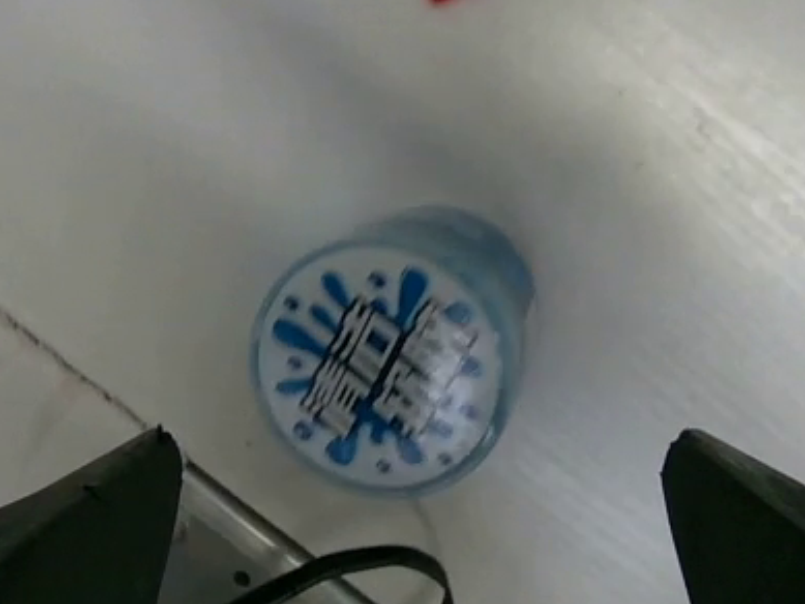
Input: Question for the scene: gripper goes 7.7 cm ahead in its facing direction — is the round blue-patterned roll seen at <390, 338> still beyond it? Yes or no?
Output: no
